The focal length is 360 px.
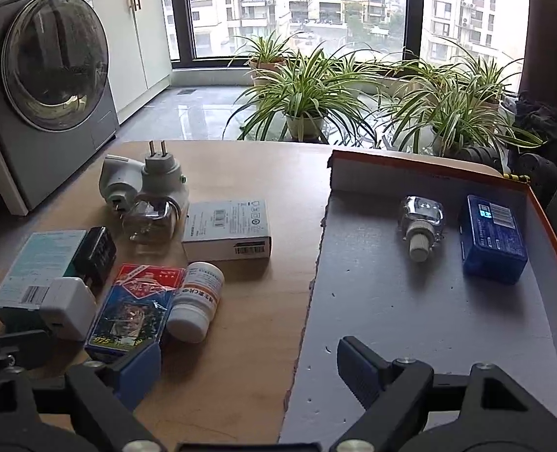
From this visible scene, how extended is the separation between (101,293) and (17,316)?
80 millimetres

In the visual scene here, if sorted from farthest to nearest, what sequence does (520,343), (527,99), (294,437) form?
(527,99) → (520,343) → (294,437)

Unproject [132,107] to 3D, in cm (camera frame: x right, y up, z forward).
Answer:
(-65.9, 55.8, 152.7)

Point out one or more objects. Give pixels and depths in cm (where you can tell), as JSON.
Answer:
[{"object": "clear bottle", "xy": [420, 223]}, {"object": "blue box", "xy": [491, 237], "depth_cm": 28.5}, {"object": "orange-rimmed grey tray", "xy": [408, 306], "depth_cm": 27.2}]

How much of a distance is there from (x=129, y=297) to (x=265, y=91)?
1.18 metres

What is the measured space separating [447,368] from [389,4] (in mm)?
1798

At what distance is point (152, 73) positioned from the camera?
1.64m

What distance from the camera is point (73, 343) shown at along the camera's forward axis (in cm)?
24.5

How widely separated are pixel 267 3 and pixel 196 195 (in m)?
1.64

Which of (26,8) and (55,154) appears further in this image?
(55,154)

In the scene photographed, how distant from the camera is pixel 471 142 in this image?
3.501ft

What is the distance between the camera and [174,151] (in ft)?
1.60

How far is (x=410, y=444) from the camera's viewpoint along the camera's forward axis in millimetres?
53

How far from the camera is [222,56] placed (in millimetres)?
1820

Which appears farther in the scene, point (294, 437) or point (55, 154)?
point (55, 154)

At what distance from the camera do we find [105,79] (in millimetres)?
1157

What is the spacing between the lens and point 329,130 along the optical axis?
123.0 centimetres

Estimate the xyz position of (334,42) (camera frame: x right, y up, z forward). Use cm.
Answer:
(29.6, 93.9, 168.6)
